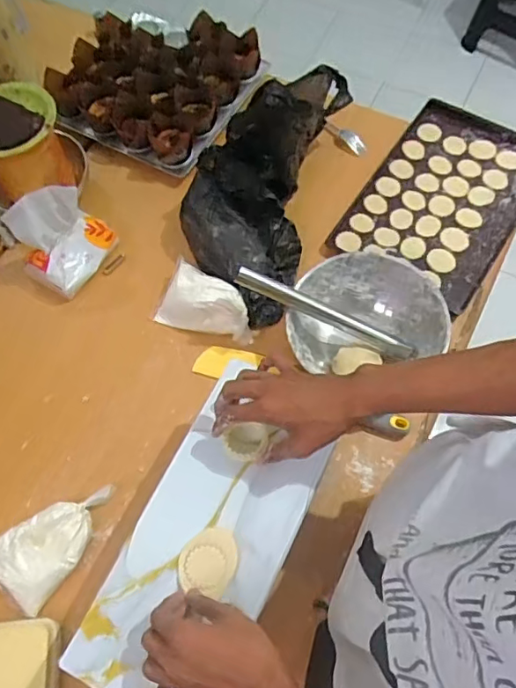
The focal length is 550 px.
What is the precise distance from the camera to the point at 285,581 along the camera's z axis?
2.317 ft

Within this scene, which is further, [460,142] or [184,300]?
[460,142]

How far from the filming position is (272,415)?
0.544 meters

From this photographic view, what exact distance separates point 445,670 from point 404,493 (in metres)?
0.167

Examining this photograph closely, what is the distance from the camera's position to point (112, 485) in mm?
747

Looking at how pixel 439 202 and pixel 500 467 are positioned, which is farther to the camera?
pixel 439 202

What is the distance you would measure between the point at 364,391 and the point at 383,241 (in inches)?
17.30

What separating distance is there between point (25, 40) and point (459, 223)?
84.4 centimetres

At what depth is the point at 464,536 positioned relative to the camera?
378mm

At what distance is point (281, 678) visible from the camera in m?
0.438

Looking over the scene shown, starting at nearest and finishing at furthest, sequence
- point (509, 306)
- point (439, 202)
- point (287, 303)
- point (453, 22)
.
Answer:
point (287, 303) → point (439, 202) → point (509, 306) → point (453, 22)

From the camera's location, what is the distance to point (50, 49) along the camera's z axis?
105.3 cm

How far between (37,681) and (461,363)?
0.599m

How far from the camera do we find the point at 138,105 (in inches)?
36.28

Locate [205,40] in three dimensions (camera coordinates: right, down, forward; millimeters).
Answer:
(-92, -530, 969)

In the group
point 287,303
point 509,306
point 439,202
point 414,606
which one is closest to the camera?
point 414,606

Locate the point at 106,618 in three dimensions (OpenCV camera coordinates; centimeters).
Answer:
(-15.7, 28.4, 55.6)

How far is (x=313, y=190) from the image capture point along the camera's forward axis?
1.013 m

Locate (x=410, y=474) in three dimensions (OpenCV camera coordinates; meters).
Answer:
(0.148, 0.127, 0.533)

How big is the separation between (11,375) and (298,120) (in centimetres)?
55.3

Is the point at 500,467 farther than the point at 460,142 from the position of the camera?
No

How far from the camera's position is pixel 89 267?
0.851 m

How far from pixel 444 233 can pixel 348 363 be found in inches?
11.35
